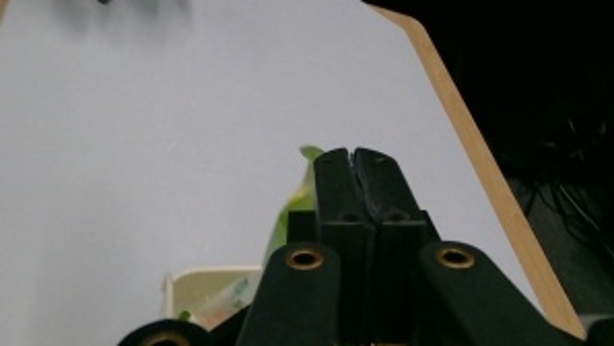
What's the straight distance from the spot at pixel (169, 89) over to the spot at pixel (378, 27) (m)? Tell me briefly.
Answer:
My estimate is 0.357 meters.
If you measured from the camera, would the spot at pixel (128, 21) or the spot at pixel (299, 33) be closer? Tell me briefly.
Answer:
The spot at pixel (128, 21) is in front.
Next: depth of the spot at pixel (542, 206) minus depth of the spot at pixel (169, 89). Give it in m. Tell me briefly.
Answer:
Roughly 1.345 meters farther from the camera.
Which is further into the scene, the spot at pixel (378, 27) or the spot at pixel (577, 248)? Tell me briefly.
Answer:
Farther: the spot at pixel (577, 248)
